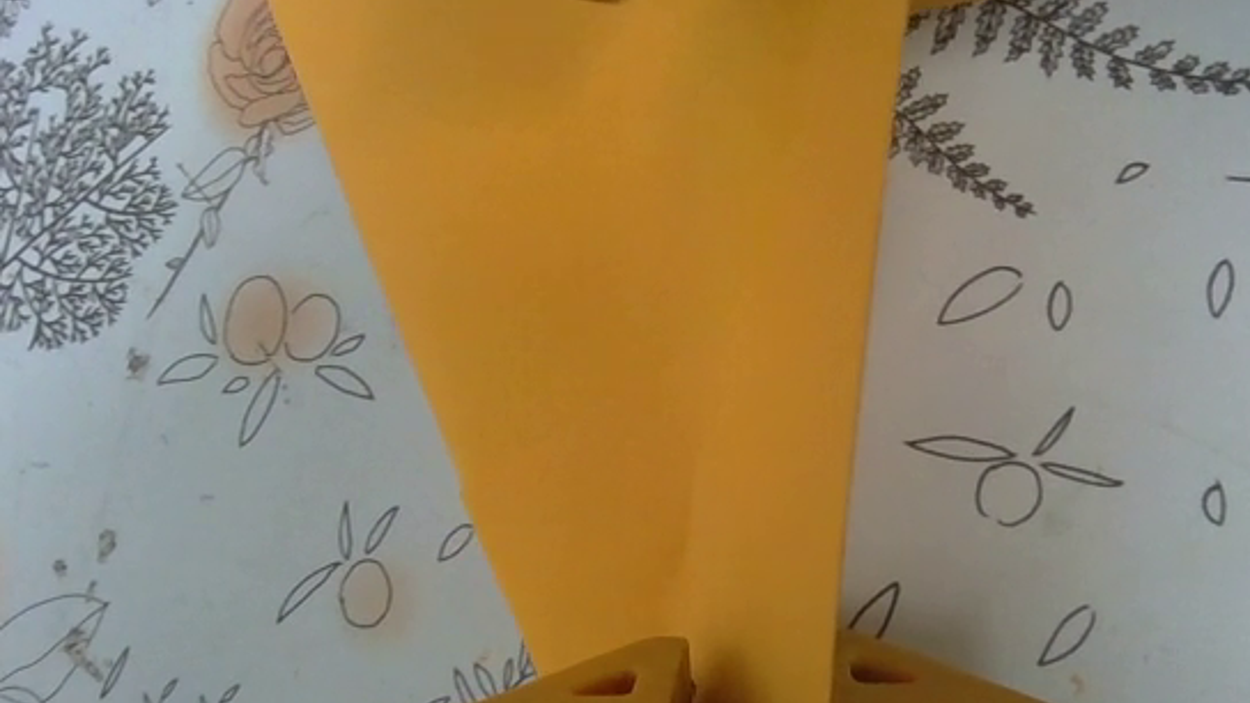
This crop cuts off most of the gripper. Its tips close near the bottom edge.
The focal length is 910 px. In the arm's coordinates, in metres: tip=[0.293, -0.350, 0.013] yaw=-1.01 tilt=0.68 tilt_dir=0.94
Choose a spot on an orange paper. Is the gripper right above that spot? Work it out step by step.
Orange paper: at (667, 295)
Going straight down, the gripper lands at: (744, 677)
Offset right in the picture ≈ -0.008 m
Offset up in the picture ≈ 0.040 m
Picture right, in the arm's axes = (cos(yaw), sin(yaw)) = (cos(-1.01), sin(-1.01)) = (0.532, -0.847)
Picture up, in the arm's axes = (-sin(yaw), cos(yaw)) = (0.847, 0.532)
Move = offset right · picture right + offset up · picture up = -0.008 · (0.532, -0.847) + 0.040 · (0.847, 0.532) = (0.030, 0.028) m
New position = tip + move = (0.293, -0.350) + (0.030, 0.028) = (0.323, -0.322) m
Distance to move = √(0.030² + 0.028²) = 0.041 m
Lined up (within 0.02 m)? 0.041 ≥ 0.02, so no
